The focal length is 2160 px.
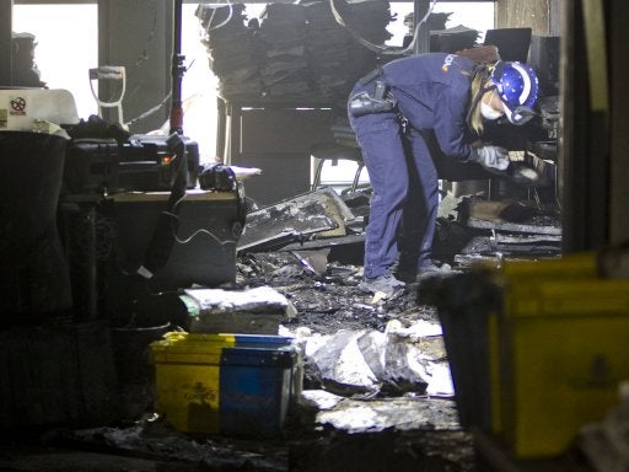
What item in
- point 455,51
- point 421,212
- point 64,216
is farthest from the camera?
point 455,51

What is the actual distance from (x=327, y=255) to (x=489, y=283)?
12665 millimetres

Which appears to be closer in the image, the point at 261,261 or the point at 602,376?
the point at 602,376

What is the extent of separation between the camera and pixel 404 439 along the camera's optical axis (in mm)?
7593

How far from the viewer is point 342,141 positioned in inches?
768

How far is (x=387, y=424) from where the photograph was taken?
910cm

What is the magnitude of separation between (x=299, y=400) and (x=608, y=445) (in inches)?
216

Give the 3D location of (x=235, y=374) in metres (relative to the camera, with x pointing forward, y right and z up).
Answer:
(8.88, -0.33, -0.57)

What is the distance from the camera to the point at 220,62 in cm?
1988

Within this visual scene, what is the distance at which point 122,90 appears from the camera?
1570 cm

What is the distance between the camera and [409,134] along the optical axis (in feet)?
51.8

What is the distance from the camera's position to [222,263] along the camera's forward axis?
35.4 ft

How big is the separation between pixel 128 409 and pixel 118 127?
50.0 inches

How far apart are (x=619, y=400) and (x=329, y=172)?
18.3 meters

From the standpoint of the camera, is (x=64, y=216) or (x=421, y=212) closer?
(x=64, y=216)

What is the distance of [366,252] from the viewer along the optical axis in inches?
633

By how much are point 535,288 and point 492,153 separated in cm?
1094

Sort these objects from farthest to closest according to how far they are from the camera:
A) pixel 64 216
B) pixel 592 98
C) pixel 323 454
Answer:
pixel 64 216, pixel 323 454, pixel 592 98

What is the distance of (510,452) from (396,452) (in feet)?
8.33

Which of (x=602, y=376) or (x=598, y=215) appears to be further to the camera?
(x=598, y=215)

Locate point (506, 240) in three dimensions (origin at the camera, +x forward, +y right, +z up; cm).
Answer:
(1705, 152, -3)

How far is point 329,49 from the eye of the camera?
19.9 meters

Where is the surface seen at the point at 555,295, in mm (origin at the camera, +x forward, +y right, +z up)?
(4661, 521, -129)
